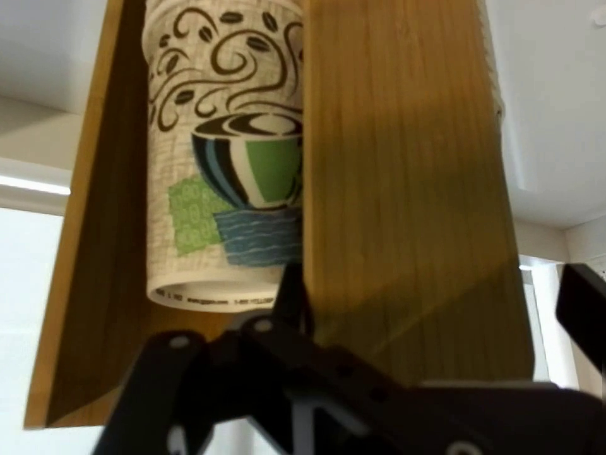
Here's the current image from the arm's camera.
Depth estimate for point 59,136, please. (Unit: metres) 0.789 metres from the camera.
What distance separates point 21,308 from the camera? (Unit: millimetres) I'd say 777 millimetres.
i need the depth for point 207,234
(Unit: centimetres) It's 16.2 centimetres away.
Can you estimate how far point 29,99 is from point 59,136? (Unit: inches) roughly 2.6 inches
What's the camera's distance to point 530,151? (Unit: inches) Maybe 33.9 inches.
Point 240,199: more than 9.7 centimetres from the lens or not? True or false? True.
